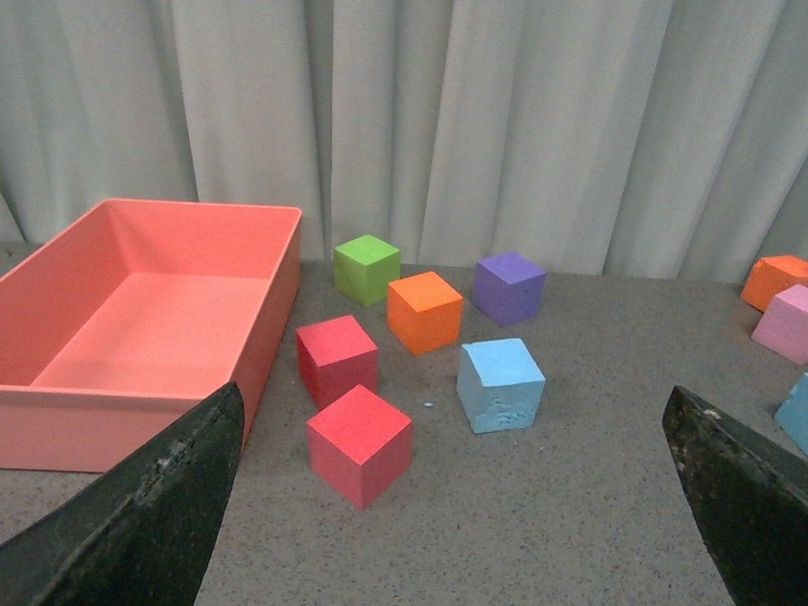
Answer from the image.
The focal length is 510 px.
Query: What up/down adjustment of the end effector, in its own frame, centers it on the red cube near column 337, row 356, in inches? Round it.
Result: 8 in down
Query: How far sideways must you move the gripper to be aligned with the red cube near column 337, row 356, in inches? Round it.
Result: 3 in to the left
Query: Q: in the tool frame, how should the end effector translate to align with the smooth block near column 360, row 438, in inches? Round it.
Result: 2 in to the left and 8 in down
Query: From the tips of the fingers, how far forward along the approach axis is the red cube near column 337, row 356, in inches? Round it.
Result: around 12 in
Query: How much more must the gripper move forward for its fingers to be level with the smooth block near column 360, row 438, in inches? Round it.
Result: around 8 in
